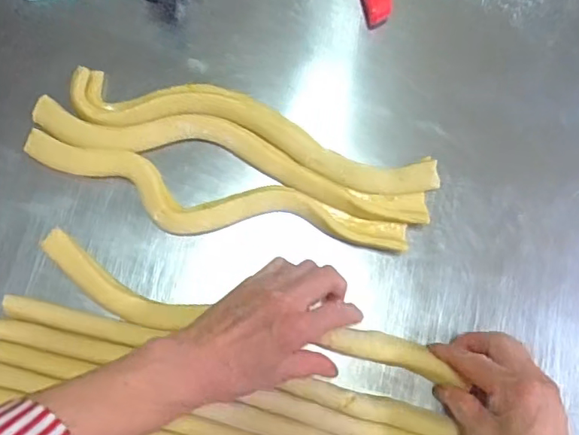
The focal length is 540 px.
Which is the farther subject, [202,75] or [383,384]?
[202,75]

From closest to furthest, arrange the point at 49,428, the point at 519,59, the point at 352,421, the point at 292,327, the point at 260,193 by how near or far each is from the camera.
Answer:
the point at 49,428 → the point at 292,327 → the point at 352,421 → the point at 260,193 → the point at 519,59

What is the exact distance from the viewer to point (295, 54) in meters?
0.521

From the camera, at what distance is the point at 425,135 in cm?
50.8

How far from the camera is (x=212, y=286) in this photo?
472mm

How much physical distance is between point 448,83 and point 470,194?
0.109m

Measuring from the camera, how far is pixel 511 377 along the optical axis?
0.379 m

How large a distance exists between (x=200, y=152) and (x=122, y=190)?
7.6 centimetres

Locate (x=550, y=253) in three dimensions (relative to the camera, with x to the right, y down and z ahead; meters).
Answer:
(0.234, 0.032, 0.487)

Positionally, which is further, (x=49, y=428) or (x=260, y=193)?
(x=260, y=193)

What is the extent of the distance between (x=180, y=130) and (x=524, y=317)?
342mm

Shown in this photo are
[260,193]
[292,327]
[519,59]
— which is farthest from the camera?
[519,59]

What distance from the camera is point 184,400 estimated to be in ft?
1.118

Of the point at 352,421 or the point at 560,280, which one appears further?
the point at 560,280

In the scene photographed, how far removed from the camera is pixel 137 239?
474 millimetres

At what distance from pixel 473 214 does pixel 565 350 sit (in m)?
0.139

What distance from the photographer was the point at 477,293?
1.560 ft

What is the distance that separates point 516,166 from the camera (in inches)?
19.73

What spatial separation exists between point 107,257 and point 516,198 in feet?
1.211

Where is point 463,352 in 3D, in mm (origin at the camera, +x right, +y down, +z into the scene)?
(135, 104, 421)

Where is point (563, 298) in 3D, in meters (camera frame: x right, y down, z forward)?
(0.242, 0.071, 0.480)

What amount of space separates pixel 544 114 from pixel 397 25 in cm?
16.2

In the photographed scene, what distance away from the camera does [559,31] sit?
53.7cm
